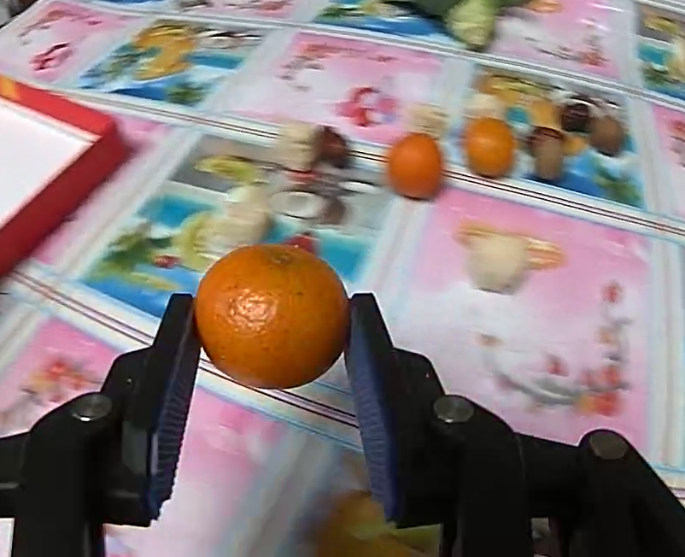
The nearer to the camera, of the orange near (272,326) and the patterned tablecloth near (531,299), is the orange.
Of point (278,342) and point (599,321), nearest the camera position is point (278,342).
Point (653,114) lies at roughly 310 mm from the camera.
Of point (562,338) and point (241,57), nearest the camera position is point (562,338).
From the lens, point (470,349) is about 206 mm away.
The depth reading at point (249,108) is 308 mm.
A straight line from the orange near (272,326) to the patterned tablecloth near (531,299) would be 155 mm long.
